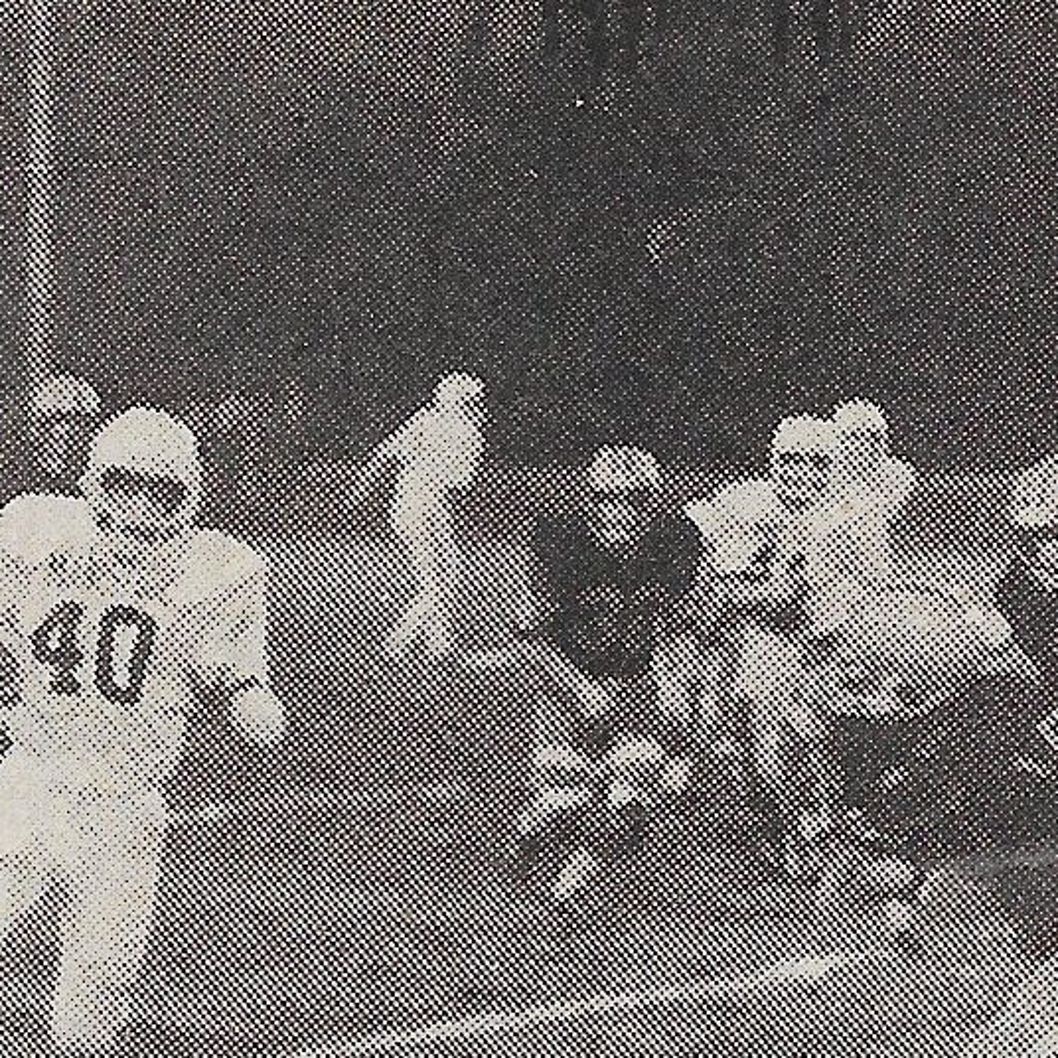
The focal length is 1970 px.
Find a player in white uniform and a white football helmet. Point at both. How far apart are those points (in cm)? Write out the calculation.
Player in white uniform: pixel (83, 741), depth ≈ 414.3 cm
White football helmet: pixel (143, 478), depth ≈ 410.5 cm
Gap in the image plane ≈ 56.3 cm
Depth gap = 414.3 − 410.5 = 3.8 cm
Distance = √(gap in the image plane² + depth gap²) = √(56.3² + 3.8²) = 56.4 cm
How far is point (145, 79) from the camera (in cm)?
411.4
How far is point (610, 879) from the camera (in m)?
4.131
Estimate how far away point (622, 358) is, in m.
4.130
